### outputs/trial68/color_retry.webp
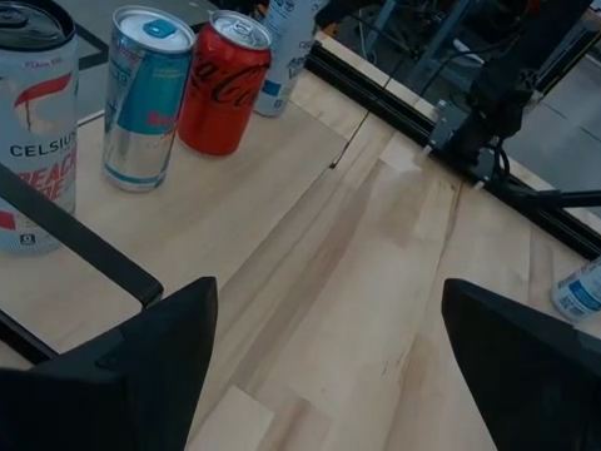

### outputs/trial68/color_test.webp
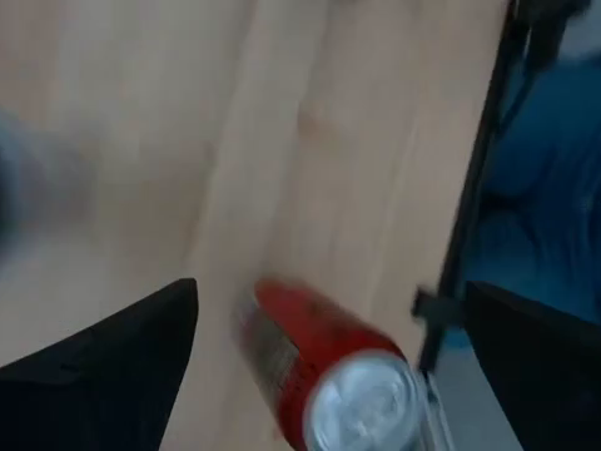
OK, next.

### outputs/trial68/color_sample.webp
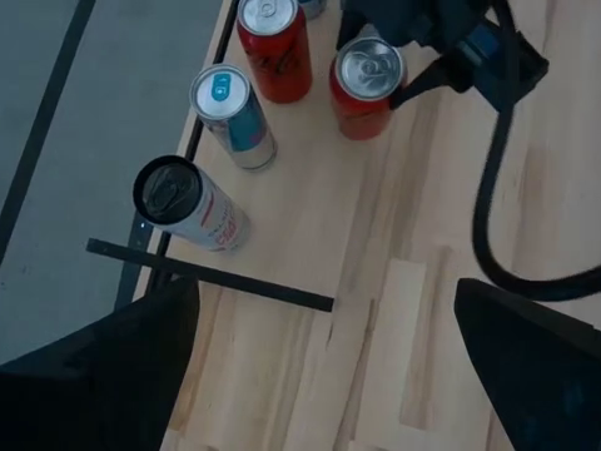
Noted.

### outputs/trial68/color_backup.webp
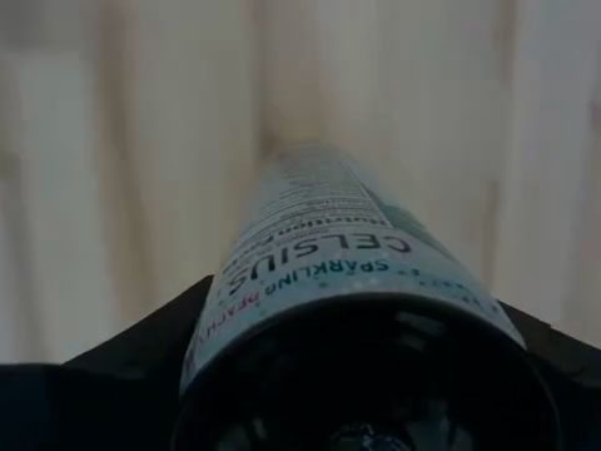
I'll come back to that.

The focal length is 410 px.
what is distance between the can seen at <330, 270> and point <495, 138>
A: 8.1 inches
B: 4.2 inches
A
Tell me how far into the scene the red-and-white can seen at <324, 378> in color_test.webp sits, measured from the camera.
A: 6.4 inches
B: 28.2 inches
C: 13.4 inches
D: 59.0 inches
A
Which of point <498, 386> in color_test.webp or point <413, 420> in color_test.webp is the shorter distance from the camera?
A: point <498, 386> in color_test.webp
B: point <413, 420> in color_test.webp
A
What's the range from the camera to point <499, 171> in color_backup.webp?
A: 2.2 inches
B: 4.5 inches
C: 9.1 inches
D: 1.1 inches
C
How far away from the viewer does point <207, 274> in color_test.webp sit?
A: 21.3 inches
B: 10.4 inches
B
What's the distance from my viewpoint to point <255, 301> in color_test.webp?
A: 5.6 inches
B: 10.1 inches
B
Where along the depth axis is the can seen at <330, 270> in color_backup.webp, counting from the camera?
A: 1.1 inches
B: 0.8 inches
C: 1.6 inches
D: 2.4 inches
D
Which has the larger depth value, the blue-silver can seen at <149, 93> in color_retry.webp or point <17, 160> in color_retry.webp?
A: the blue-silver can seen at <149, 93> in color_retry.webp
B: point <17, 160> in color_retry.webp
A
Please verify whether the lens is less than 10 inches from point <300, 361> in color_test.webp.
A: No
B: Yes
B
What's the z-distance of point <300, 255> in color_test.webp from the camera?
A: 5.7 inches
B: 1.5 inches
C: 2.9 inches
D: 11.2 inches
D
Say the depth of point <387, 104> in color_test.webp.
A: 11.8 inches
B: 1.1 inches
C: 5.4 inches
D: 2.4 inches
A
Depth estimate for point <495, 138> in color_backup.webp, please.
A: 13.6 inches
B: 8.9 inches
B
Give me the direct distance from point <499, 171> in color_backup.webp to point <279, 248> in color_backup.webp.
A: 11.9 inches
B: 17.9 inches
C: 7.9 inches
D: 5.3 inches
C
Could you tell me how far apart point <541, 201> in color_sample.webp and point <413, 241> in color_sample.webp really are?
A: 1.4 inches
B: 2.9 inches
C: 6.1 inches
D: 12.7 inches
C
